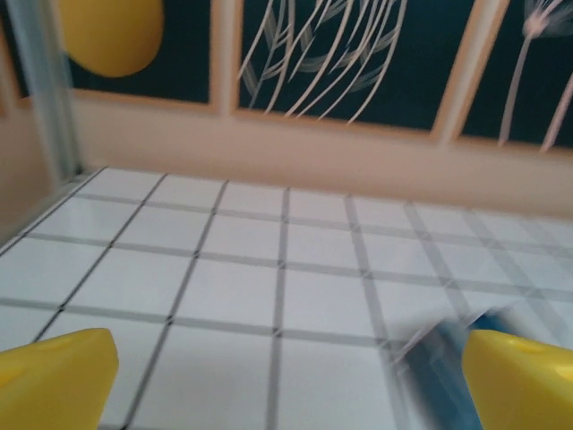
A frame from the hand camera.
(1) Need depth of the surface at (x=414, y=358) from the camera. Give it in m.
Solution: 0.306 m
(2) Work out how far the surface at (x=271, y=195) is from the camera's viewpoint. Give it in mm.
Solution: 556 mm
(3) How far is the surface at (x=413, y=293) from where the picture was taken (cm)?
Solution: 39.4 cm
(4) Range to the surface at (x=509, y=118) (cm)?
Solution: 54.2 cm
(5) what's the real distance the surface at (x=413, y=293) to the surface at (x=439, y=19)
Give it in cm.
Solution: 37.2 cm
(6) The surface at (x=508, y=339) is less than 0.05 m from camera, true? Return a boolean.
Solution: false
